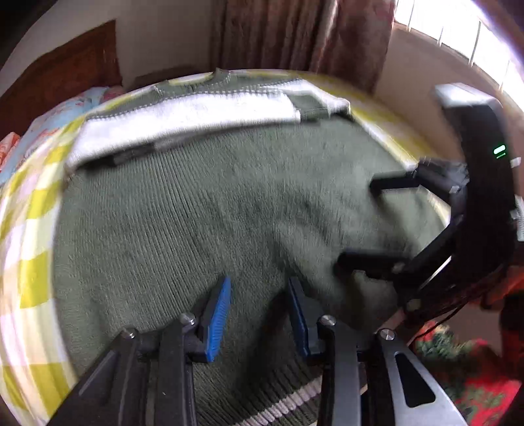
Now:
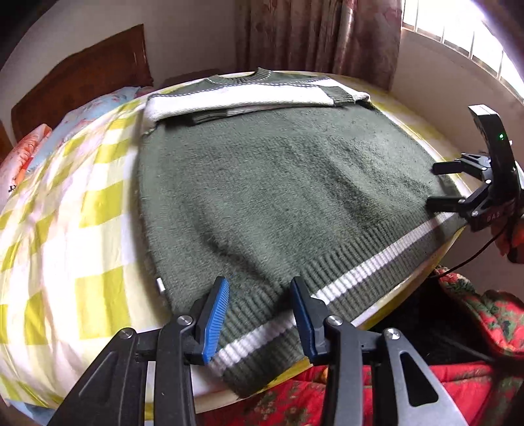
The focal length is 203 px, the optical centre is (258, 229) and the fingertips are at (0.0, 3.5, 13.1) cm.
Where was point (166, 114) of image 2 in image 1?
[84, 158]
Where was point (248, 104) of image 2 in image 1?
[179, 133]
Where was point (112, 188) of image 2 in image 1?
[40, 258]
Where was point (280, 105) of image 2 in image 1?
[224, 128]
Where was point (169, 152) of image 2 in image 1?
[85, 215]
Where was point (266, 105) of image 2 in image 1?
[205, 130]
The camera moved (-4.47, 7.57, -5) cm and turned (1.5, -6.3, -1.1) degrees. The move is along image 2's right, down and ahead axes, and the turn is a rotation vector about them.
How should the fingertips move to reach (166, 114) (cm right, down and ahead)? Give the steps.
In image 1: (84, 158)
Lens distortion: too large to triangulate
Estimated depth ≈ 21.7 cm
Right of the camera ≈ -12.2 cm
Down from the camera ≈ -15.2 cm
Offset = (right, down, depth) - fingertips = (-12.2, -15.2, 21.7) - (0.0, 3.5, 13.1) = (-12.2, -18.7, 8.6) cm
Would the fingertips close on that exact spot? no
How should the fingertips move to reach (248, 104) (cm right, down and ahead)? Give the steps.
In image 1: (179, 133)
Lens distortion: too large to triangulate
Estimated depth ≈ 24.7 cm
Right of the camera ≈ -1.4 cm
Down from the camera ≈ -17.7 cm
Offset = (right, down, depth) - fingertips = (-1.4, -17.7, 24.7) - (0.0, 3.5, 13.1) = (-1.4, -21.2, 11.6) cm
Would the fingertips close on that exact spot? no
